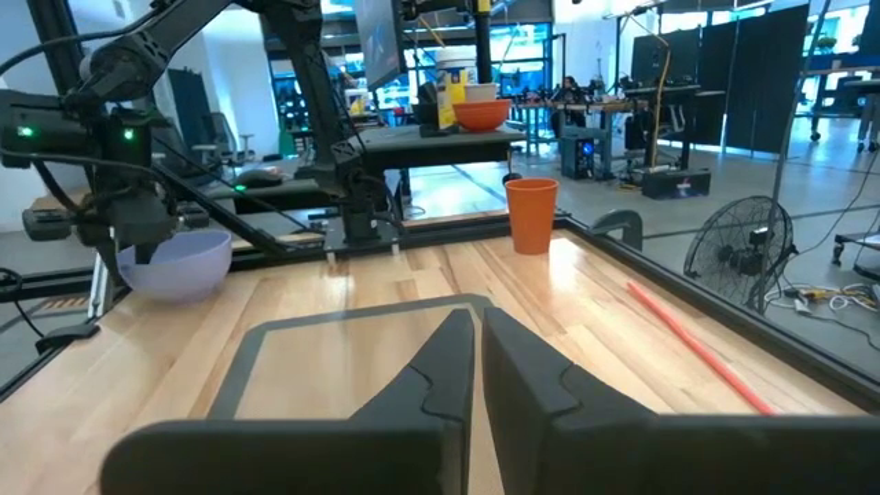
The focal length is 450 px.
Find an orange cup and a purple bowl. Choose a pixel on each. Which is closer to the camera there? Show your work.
Orange cup: at (530, 193), depth ~ 66.8 cm
Purple bowl: at (184, 272), depth ~ 58.0 cm
Depths: 58.0 < 66.8
Closer to the camera: purple bowl
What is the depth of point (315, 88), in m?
0.652
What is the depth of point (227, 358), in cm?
47.8
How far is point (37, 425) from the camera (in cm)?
39.5
